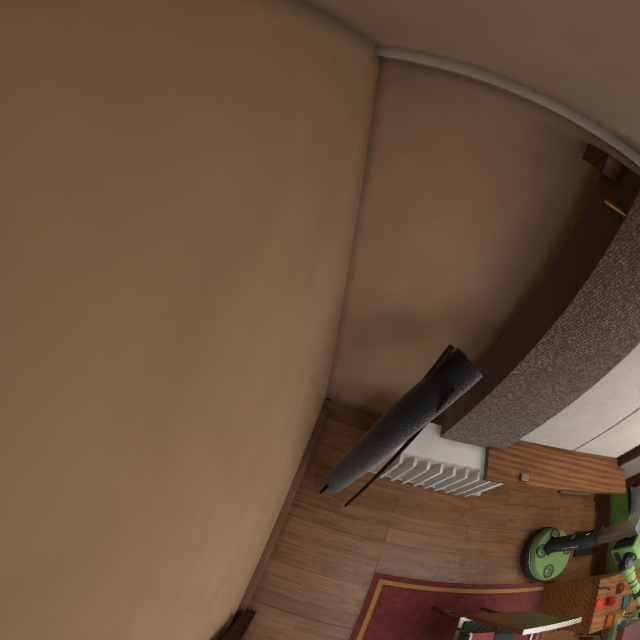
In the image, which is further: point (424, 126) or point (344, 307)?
point (344, 307)

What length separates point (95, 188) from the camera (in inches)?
5.67

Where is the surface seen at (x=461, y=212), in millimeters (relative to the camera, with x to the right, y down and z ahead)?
(605, -460, 1096)

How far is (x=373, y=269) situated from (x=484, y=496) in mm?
2401

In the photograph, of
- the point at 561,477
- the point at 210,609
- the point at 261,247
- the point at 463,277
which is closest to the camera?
the point at 261,247

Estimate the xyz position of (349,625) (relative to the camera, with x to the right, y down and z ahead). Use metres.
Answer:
(0.230, 2.383, 1.381)

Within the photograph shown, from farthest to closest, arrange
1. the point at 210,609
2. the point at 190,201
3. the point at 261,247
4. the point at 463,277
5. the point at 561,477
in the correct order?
the point at 561,477 → the point at 463,277 → the point at 210,609 → the point at 261,247 → the point at 190,201

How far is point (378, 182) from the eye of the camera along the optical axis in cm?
113.9

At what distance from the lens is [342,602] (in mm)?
1527

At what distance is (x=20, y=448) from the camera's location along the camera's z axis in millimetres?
114

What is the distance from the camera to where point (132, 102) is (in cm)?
13.8

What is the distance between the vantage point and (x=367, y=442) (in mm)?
1431

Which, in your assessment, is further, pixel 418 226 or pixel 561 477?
pixel 561 477

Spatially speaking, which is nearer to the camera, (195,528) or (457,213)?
(195,528)

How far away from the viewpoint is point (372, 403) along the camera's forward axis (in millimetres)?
2483

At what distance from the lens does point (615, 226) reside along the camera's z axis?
0.538m

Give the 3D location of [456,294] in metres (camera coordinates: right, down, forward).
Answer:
(0.708, -0.132, 1.404)

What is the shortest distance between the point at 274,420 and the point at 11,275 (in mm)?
860

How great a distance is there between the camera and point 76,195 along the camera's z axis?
13.1 centimetres

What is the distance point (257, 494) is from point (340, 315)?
1160mm

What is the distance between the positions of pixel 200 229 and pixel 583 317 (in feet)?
3.966

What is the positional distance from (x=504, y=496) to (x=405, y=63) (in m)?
3.323

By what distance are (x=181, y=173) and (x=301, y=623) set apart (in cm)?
273.4
